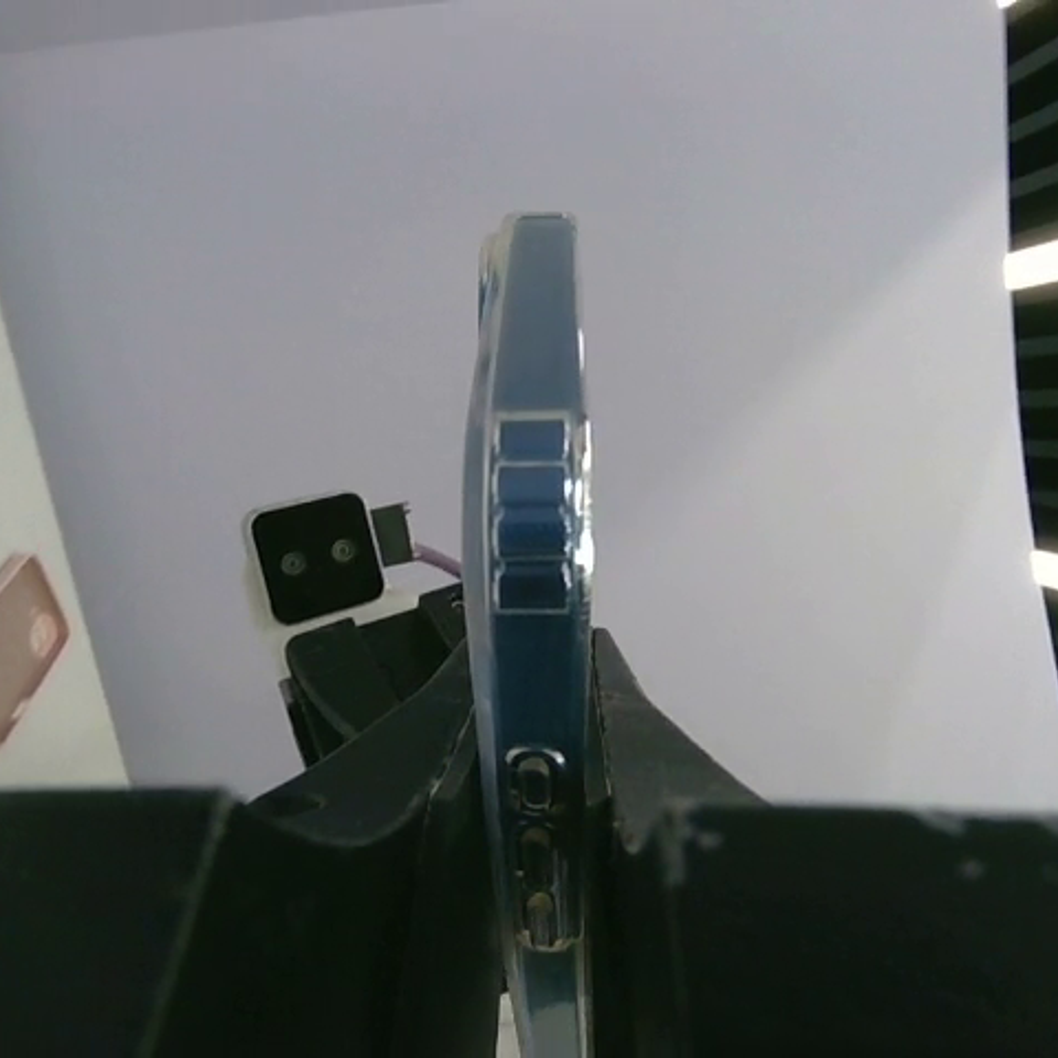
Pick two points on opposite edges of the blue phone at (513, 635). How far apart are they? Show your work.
Real size ~ 1.2 cm
Endpoints: (468, 635), (589, 635)
Apparent size = 589 - 468 = 121 px
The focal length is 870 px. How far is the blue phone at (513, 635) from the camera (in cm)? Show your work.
Depth = focal length * real size / apparent size = 870 * 1.2 / 121 = 8.6 cm
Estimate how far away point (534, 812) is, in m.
0.09
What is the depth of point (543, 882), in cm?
9.4
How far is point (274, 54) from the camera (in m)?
0.71
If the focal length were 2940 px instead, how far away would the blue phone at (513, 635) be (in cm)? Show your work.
Depth = focal length * real size / apparent size = 2940 * 1.2 / 121 = 29.2 cm
